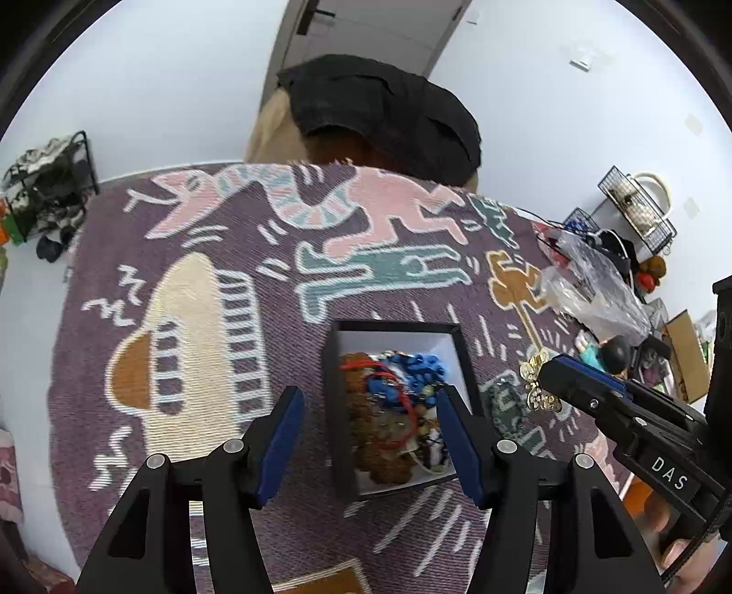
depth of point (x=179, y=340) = 0.19 metres
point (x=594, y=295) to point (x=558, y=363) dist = 0.35 metres
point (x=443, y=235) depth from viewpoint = 0.39 metres
